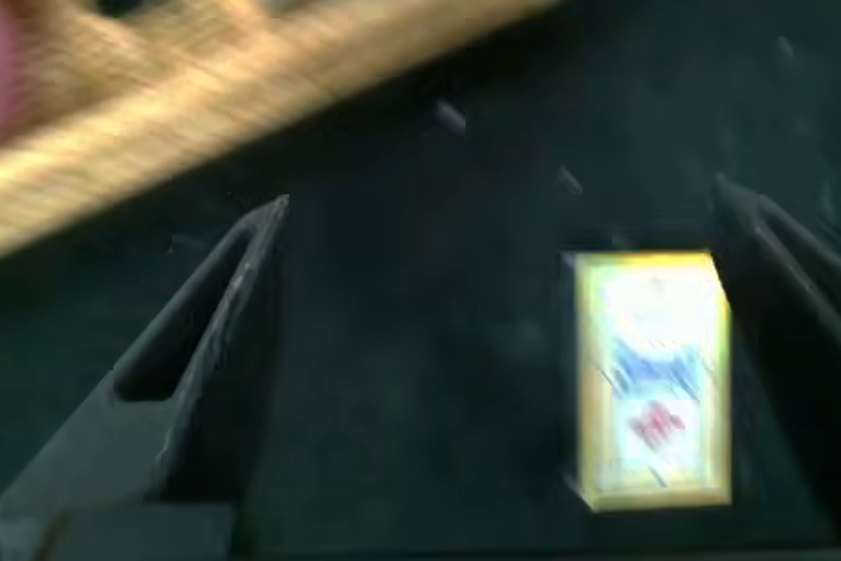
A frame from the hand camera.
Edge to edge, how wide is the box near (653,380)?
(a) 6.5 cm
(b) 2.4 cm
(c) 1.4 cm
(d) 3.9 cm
(a)
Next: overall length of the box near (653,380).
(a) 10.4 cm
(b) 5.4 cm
(a)
